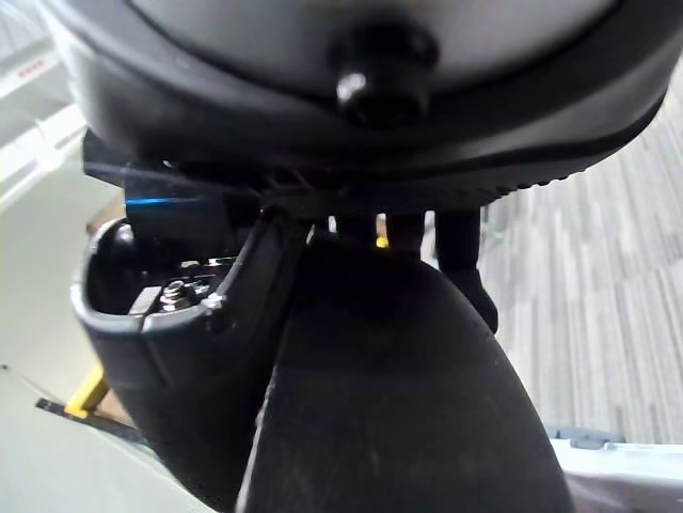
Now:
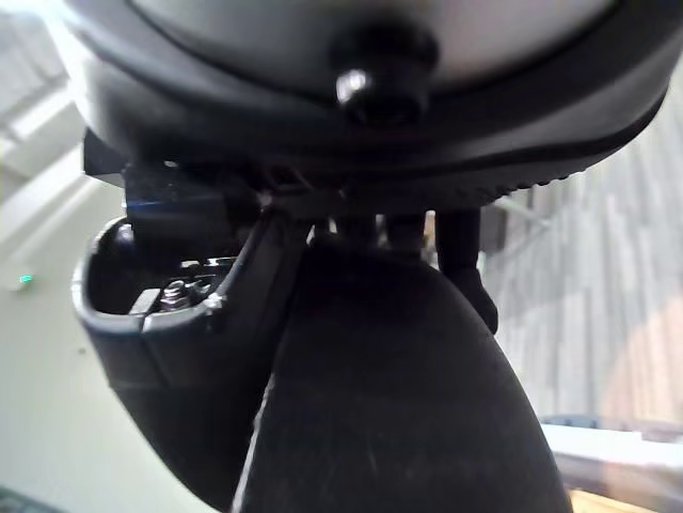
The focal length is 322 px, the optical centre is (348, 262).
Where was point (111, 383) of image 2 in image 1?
on the gripper
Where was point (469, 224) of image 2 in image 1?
on the gripper
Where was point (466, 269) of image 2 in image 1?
on the gripper
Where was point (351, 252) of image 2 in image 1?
on the gripper
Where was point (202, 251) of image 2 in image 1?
on the gripper
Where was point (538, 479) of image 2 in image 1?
on the gripper
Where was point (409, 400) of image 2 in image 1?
on the gripper
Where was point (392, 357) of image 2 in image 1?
on the gripper
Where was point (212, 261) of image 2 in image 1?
on the gripper
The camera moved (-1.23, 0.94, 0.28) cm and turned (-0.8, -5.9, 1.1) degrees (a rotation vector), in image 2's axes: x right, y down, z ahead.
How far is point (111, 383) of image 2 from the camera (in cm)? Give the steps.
Match in image 1: it moves with the camera, so can't triangulate
Depth: about 4.9 cm
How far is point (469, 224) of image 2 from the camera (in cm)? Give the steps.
Match in image 1: it moves with the camera, so can't triangulate
Depth: about 11.0 cm
